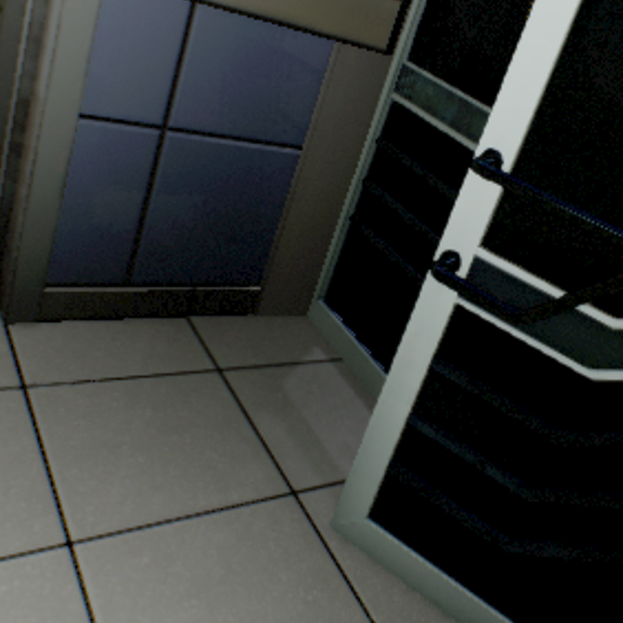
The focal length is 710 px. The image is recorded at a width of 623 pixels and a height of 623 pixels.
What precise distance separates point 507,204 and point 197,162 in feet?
3.57

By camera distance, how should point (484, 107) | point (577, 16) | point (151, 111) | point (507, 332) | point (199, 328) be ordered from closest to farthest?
point (577, 16) → point (507, 332) → point (484, 107) → point (151, 111) → point (199, 328)

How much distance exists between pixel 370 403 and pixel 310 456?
1.13ft

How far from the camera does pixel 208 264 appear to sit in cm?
233

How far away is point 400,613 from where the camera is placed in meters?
1.60

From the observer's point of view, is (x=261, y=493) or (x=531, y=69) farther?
(x=261, y=493)

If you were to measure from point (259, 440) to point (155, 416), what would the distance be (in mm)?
267

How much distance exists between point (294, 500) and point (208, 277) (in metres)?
0.84

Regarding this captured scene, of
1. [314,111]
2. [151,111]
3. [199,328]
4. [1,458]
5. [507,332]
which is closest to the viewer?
[507,332]

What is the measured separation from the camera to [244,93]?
2039 millimetres

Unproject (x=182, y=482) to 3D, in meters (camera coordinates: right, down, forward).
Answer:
(-0.28, 0.38, 1.78)

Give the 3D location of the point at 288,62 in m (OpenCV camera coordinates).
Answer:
(-0.06, -0.73, 2.04)

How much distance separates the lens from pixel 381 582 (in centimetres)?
166

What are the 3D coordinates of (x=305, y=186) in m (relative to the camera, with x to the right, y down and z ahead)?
(-0.01, -0.41, 2.28)

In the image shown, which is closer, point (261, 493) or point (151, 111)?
point (261, 493)

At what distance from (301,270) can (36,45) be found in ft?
3.41

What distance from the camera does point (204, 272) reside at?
92.0 inches

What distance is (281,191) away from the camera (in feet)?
7.50

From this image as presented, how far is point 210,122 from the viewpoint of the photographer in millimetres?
2049

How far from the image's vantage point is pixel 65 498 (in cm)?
167

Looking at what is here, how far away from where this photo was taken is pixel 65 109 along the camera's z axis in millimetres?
1833

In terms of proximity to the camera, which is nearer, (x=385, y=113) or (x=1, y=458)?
(x=1, y=458)

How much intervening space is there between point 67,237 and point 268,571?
1.05 meters
